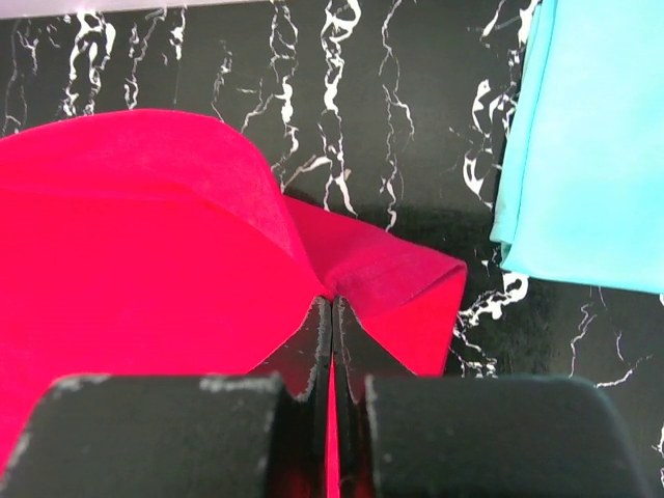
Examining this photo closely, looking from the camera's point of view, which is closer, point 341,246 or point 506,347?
point 341,246

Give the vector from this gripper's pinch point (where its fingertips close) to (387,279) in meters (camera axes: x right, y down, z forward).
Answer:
(0.029, -0.006, 0.066)

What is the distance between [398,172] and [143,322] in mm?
196

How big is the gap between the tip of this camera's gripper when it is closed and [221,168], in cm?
11.8

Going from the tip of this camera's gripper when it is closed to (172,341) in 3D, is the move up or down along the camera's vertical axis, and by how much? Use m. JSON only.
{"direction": "down", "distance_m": 0.037}

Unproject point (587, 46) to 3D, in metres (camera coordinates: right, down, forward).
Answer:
(0.152, -0.125, 0.242)

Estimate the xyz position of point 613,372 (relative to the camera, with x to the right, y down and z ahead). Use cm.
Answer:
(17.0, 7.3, 24.6)

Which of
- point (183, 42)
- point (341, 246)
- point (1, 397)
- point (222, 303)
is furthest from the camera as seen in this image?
point (183, 42)

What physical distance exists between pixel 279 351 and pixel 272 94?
0.839 feet

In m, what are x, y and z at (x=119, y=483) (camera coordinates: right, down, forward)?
(-0.016, 0.017, 0.029)

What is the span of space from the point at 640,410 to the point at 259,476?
293 millimetres

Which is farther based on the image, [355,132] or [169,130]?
[355,132]

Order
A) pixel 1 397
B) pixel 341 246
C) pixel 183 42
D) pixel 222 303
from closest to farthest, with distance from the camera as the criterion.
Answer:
pixel 341 246 < pixel 222 303 < pixel 1 397 < pixel 183 42

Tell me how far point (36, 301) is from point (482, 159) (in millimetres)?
314

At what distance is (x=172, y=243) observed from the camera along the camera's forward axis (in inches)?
9.68

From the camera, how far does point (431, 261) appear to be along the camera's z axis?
22.7 cm

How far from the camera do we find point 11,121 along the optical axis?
349 millimetres

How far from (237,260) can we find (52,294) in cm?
13.4

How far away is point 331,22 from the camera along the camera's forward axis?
0.300 metres

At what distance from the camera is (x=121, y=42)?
1.095ft

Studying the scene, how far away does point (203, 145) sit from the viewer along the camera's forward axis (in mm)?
226

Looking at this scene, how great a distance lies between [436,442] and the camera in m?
0.031

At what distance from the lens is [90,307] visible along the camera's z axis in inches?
10.42

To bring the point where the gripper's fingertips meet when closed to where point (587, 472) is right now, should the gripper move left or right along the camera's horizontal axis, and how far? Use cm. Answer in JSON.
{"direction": "right", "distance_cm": 2.0}

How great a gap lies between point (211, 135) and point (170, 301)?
4.18 inches

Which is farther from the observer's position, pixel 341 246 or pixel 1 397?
pixel 1 397

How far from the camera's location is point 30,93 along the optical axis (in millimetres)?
348
